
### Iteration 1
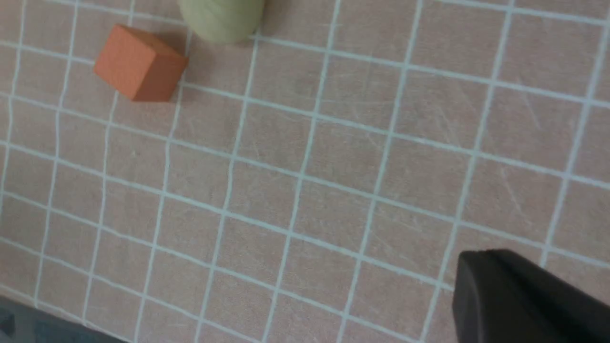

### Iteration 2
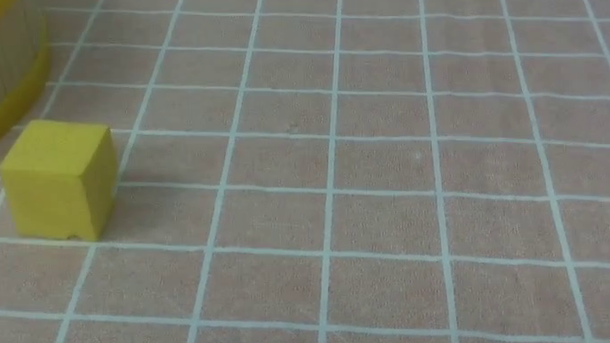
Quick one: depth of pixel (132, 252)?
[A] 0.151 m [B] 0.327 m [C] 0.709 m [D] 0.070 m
B
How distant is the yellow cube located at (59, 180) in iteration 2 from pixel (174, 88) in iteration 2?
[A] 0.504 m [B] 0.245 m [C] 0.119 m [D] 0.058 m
C
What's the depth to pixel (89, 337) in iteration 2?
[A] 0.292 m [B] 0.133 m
A
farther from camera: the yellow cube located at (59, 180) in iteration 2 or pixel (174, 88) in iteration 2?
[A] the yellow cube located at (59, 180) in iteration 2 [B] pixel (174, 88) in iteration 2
B
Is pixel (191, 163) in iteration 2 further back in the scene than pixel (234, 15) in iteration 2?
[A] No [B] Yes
A
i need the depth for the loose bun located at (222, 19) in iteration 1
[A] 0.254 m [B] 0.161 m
A
